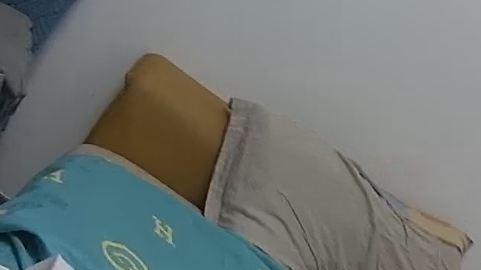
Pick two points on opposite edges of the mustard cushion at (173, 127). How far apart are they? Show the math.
Real span ≈ 24.6 cm
Opposite edges: (115, 95), (219, 153)
Span in pixels = √((219 − 115)² + (153 − 95)²) = 119 px
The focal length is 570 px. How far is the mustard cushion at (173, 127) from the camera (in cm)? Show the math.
Distance from the camera = focal length × real span ÷ span in pixels = 570 × 24.6 ÷ 119 = 117.8 cm
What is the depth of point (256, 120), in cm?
115.4
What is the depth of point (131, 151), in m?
1.113
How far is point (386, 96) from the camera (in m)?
1.319
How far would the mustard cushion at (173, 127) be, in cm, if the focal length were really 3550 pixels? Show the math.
Distance from the camera = focal length × real span ÷ span in pixels = 3550 × 24.6 ÷ 119 = 733.9 cm
